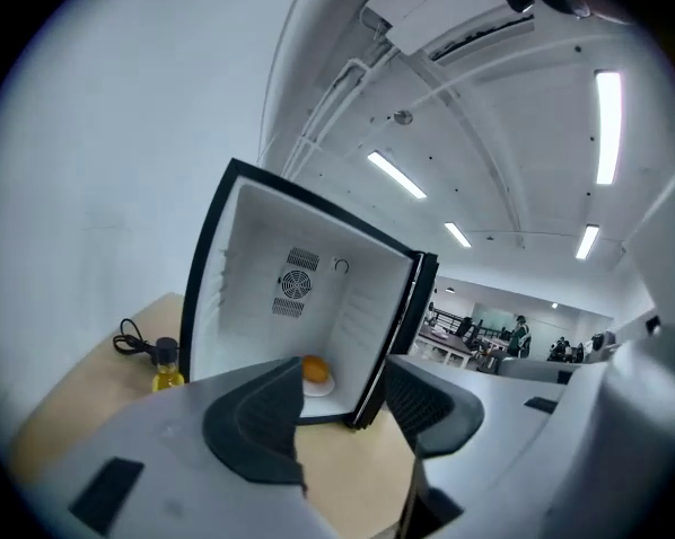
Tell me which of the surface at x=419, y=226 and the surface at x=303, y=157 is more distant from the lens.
That's the surface at x=419, y=226.
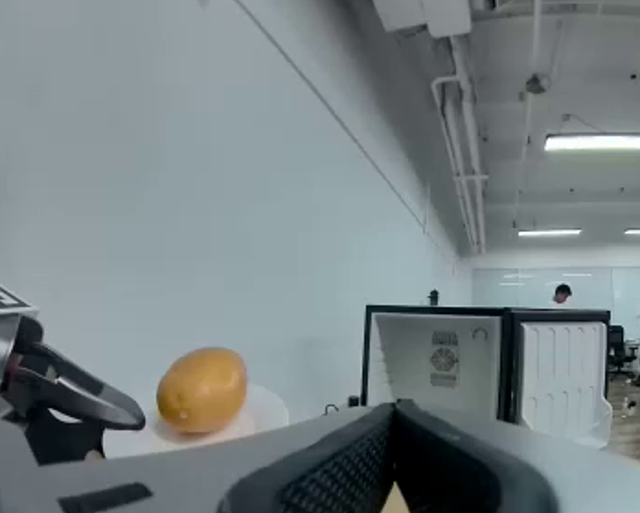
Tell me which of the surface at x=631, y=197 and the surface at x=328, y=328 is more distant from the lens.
That's the surface at x=631, y=197.
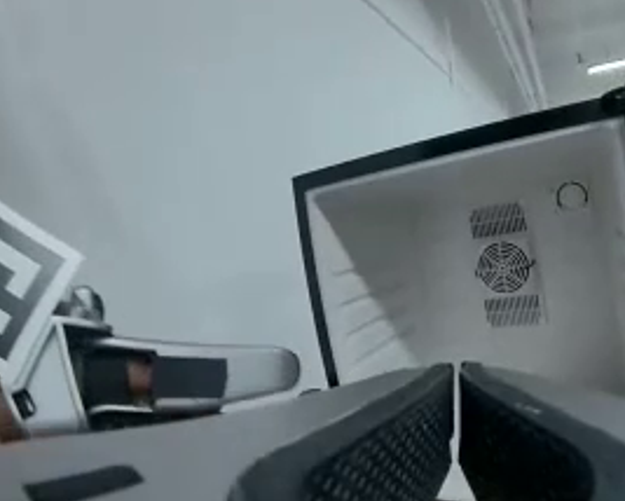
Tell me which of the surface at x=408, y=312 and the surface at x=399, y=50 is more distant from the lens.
That's the surface at x=399, y=50.
